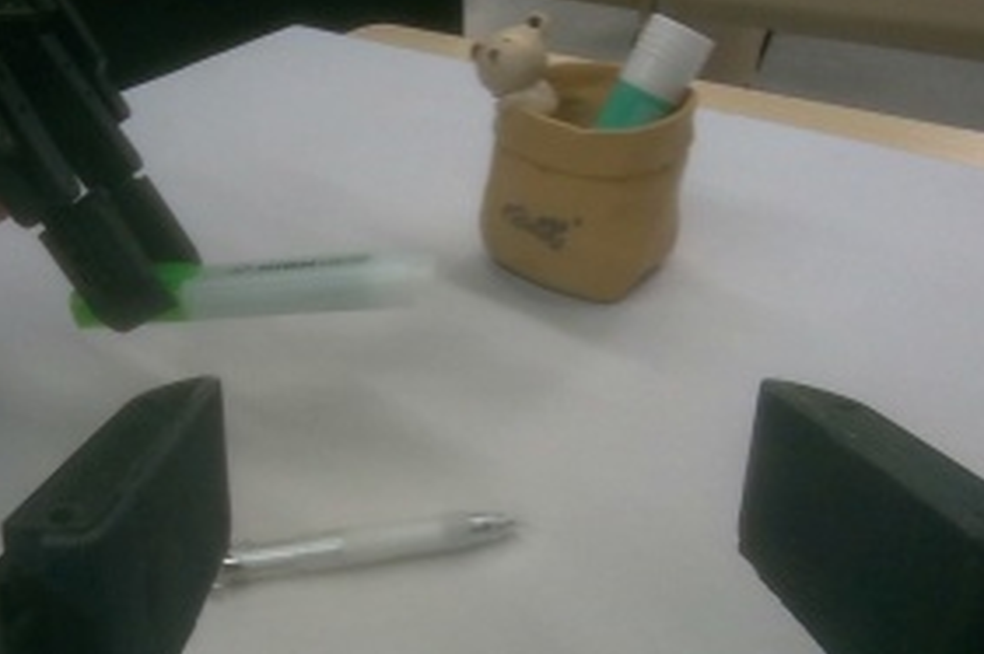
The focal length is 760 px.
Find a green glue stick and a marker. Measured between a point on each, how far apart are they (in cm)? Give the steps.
Green glue stick: at (670, 47), depth ≈ 28.1 cm
Marker: at (456, 533), depth ≈ 22.9 cm
Gap in the image plane ≈ 18.8 cm
Depth gap = 28.1 − 22.9 = 5.2 cm
Straight-line distance = √(gap in the image plane² + depth gap²) = √(18.8² + 5.2²) = 19.5 cm
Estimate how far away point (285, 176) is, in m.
0.440
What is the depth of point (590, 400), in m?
0.279
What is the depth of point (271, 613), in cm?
22.1
